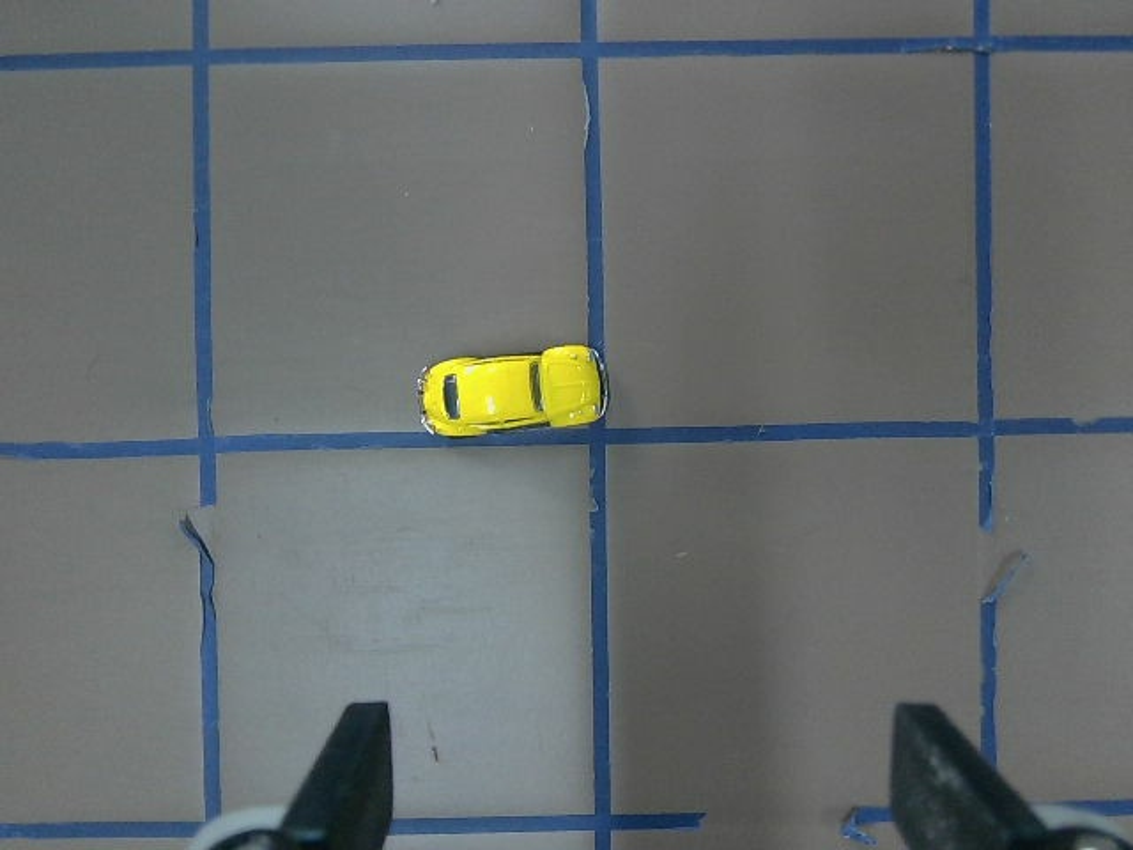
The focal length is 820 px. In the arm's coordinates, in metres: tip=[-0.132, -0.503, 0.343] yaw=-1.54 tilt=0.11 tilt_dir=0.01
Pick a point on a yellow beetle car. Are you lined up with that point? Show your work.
Yellow beetle car: pixel (470, 397)
Going straight down, the gripper lands at: (591, 522)
Gap right in the picture ≈ -0.070 m
Gap up in the picture ≈ 0.077 m
Picture right, in the arm's axes = (cos(yaw), sin(yaw)) = (cos(-1.54), sin(-1.54)) = (0.031, -1.000)
Picture up, in the arm's axes = (-sin(yaw), cos(yaw)) = (1.000, 0.031)
Move = gap right · picture right + gap up · picture up = -0.070 · (0.031, -1.000) + 0.077 · (1.000, 0.031) = (0.075, 0.072) m
Goal = tip + move = (-0.132, -0.503) + (0.075, 0.072) = (-0.057, -0.431) m
Length of the move = √(0.075² + 0.072²) = 0.104 m
Lined up (within 0.02 m)? 0.104 ≥ 0.02, so no
